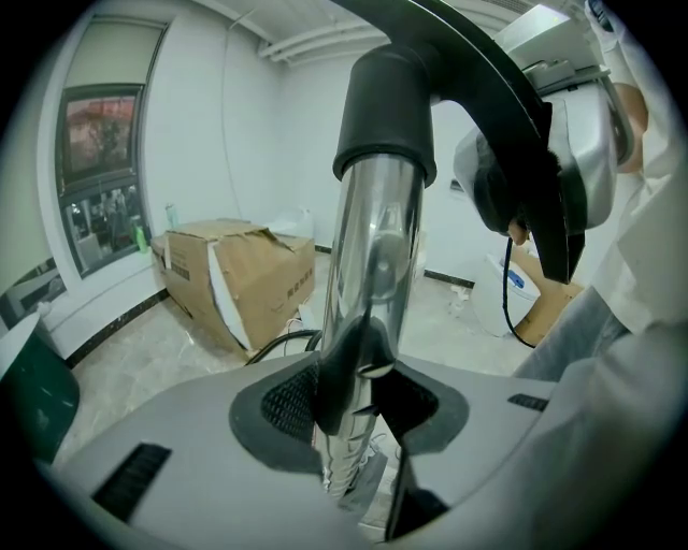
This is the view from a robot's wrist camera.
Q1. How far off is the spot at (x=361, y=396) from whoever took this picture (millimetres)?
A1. 77

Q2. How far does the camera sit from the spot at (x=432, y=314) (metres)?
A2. 1.230

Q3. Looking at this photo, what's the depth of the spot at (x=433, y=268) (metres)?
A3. 1.727

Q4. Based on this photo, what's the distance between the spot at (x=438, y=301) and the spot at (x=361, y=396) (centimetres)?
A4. 156.6

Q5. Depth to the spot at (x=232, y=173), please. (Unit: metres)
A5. 1.310

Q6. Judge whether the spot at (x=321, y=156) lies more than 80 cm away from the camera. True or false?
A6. true

